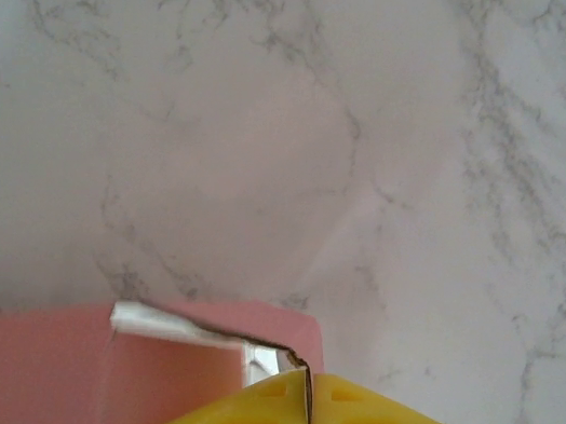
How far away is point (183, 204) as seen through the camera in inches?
8.65

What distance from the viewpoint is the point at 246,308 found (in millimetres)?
208

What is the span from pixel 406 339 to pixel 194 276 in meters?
0.11

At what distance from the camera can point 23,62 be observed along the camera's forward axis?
0.24 m

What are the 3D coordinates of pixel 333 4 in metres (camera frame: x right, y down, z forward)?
(0.028, -0.114, 0.238)

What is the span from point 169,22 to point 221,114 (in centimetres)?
6.2

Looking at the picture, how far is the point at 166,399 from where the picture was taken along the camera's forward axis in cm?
19.7

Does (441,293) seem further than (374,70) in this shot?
No

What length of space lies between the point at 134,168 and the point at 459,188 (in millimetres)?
168

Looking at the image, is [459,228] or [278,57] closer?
[459,228]

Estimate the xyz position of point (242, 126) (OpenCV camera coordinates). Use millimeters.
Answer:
(-21, -45, 226)

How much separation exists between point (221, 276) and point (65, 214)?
8.7 centimetres

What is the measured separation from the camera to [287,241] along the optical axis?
21.4 centimetres

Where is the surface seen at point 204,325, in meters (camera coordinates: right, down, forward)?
(-0.038, 0.055, 0.206)

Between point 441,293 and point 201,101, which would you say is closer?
point 441,293

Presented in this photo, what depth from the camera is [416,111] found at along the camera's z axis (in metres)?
0.22

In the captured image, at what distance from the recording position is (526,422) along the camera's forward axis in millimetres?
192

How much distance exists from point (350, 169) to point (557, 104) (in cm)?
11.8

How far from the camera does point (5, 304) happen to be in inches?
8.41

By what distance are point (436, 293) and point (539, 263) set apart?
2.17 inches

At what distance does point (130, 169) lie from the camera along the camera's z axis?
0.23 m
